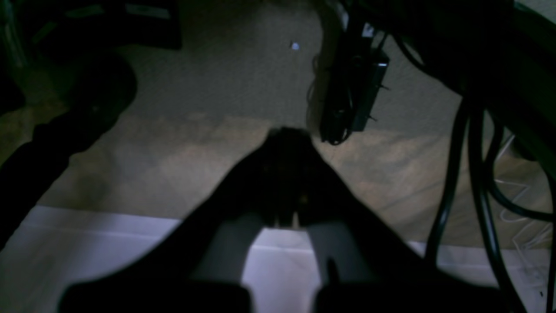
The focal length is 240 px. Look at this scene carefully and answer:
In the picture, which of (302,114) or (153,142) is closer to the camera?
(302,114)

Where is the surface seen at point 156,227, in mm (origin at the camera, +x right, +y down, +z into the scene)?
(-521, 285, 970)

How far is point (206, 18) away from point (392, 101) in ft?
1.567

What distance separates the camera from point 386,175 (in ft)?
2.521

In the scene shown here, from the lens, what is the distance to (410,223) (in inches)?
36.41

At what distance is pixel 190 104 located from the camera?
63.3cm

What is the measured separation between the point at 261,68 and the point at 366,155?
40.0 centimetres

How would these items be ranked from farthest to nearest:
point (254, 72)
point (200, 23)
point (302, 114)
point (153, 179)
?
point (153, 179), point (302, 114), point (254, 72), point (200, 23)

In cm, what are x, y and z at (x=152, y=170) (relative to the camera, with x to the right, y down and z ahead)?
(-44.8, 4.0, 81.0)

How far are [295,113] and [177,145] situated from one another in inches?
15.04

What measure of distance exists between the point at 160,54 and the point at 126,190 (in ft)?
1.940

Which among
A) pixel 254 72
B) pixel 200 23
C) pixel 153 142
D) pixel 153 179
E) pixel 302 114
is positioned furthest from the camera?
pixel 153 179

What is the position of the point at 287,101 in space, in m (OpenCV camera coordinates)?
(0.013, -0.149, 0.618)

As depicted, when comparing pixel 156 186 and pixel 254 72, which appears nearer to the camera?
pixel 254 72

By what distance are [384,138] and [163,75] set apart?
2.024 ft

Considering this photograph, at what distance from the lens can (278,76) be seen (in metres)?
0.574

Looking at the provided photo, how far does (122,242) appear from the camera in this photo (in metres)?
0.915

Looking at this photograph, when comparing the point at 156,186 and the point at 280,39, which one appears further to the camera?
the point at 156,186

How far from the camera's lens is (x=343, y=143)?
2.268 feet

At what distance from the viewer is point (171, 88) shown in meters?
0.607

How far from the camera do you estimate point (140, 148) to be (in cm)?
74.9

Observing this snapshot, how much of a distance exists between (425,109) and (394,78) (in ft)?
0.444

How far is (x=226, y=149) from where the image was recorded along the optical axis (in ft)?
2.408
